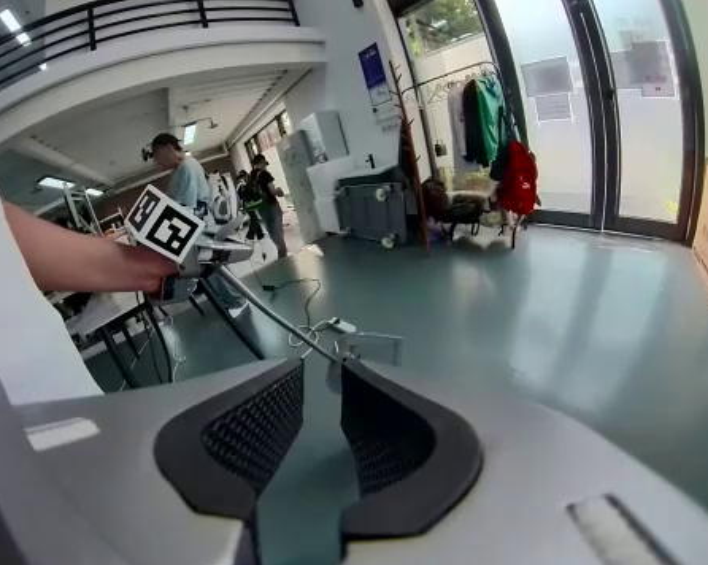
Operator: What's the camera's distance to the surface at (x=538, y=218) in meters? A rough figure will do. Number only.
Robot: 2.0
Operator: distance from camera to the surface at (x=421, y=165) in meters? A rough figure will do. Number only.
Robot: 2.4
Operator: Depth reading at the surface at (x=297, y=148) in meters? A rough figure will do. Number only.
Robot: 3.0
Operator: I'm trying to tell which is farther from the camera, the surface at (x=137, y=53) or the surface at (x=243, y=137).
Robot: surface at (x=243, y=137)
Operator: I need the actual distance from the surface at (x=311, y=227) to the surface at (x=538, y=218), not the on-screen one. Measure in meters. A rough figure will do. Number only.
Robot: 3.0
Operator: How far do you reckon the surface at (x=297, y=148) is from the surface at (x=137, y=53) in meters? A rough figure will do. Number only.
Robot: 2.3
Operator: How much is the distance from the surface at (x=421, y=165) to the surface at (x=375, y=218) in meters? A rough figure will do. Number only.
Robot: 0.8
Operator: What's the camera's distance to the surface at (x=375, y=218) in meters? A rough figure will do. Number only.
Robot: 2.5
